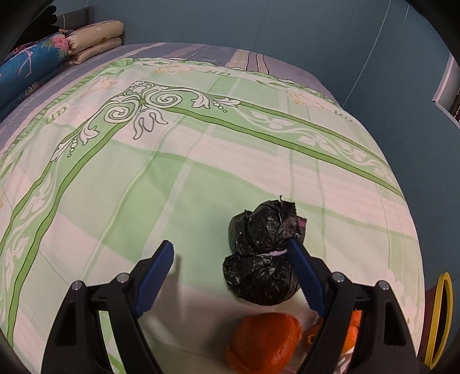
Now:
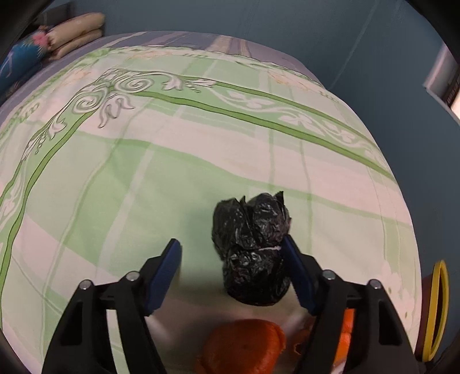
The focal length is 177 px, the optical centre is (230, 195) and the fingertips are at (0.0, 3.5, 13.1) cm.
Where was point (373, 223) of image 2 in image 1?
[380, 235]
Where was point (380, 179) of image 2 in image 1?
[388, 195]
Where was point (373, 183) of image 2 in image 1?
[381, 199]
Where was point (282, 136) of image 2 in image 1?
[300, 156]
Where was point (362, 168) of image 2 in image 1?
[371, 185]
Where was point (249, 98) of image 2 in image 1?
[271, 119]
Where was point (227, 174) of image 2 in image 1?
[254, 188]
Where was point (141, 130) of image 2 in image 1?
[176, 145]
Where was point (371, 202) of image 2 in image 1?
[378, 216]
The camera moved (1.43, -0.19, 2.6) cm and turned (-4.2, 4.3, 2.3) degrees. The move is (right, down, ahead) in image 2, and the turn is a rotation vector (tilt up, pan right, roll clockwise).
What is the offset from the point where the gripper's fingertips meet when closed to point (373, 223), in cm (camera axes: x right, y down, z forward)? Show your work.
In image 1: (380, 235)
Lens distortion: too large to triangulate
Estimated depth: about 17.0 cm
Right of the camera: about 18.5 cm
Down from the camera: about 3.6 cm
From the fingertips = (right, down, depth) - fingertips = (18.5, 3.6, 17.0) - (0.0, 3.5, 13.1) = (18.5, 0.1, 3.9) cm
Between the fingers? no
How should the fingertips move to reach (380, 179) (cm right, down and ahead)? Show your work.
In image 1: (388, 195)
Lens distortion: too large to triangulate
Estimated depth: about 21.4 cm
Right of the camera: about 24.9 cm
Down from the camera: about -2.6 cm
From the fingertips = (right, down, depth) - fingertips = (24.9, -2.6, 21.4) - (0.0, 3.5, 13.1) = (24.9, -6.1, 8.3) cm
Between the fingers? no
